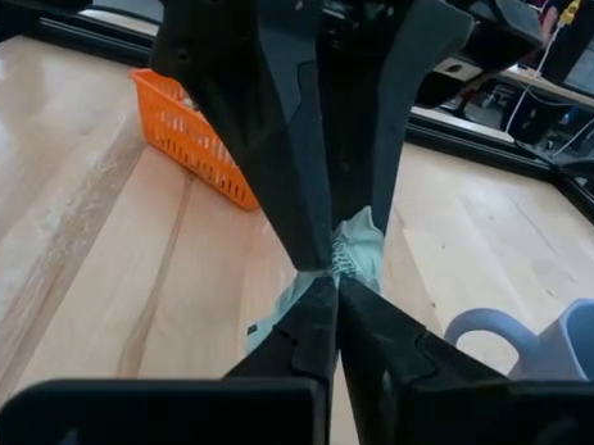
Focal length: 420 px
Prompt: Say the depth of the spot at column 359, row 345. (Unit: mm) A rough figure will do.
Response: 82 mm

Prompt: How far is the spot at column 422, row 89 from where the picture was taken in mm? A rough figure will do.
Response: 188 mm

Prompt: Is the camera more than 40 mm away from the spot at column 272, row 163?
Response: yes

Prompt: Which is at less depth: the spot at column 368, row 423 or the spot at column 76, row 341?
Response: the spot at column 368, row 423

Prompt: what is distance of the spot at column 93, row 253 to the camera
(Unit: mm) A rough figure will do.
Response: 244 mm

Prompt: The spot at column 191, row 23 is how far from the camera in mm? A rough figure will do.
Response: 113 mm

